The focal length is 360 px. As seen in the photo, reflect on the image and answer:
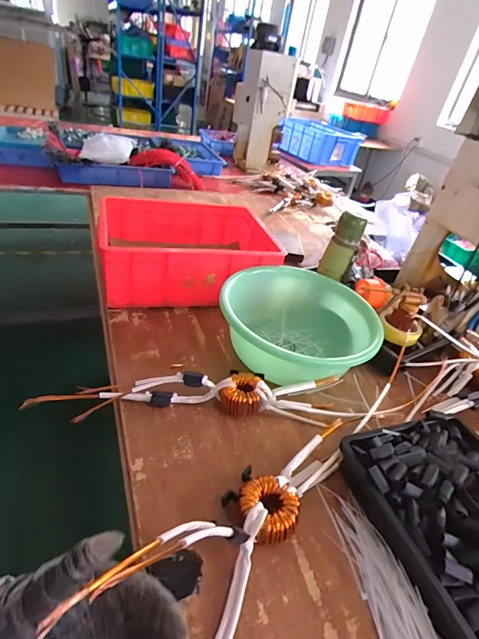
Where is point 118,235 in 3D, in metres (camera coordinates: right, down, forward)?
(-0.319, -0.221, 0.952)

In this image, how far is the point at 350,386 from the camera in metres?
0.72

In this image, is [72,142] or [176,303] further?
[72,142]

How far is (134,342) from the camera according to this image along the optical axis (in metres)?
0.69

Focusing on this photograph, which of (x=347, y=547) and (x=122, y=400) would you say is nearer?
(x=347, y=547)

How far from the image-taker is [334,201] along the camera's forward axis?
4.960 ft

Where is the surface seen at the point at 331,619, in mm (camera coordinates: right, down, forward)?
(102, 333, 402)

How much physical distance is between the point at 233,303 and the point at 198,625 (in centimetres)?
53.7

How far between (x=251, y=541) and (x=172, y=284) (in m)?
0.50

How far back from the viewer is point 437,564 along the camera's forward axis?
0.41 m

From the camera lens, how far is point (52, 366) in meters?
1.66

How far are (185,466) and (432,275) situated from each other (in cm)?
88.8

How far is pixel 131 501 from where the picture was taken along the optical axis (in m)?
0.46

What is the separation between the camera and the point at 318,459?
1.851ft

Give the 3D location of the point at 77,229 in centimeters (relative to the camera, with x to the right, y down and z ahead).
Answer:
(-101.5, -56.1, 226.8)

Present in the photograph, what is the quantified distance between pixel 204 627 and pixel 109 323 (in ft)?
1.73

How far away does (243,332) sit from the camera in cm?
61.6

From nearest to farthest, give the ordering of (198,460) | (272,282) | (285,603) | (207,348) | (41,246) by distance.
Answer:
1. (285,603)
2. (198,460)
3. (207,348)
4. (272,282)
5. (41,246)

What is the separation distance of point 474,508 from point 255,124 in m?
1.70

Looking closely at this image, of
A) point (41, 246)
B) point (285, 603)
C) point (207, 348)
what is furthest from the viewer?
point (41, 246)

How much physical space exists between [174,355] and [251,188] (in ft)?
3.75

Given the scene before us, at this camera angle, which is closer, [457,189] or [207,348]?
[207,348]

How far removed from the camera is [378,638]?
39.2 centimetres
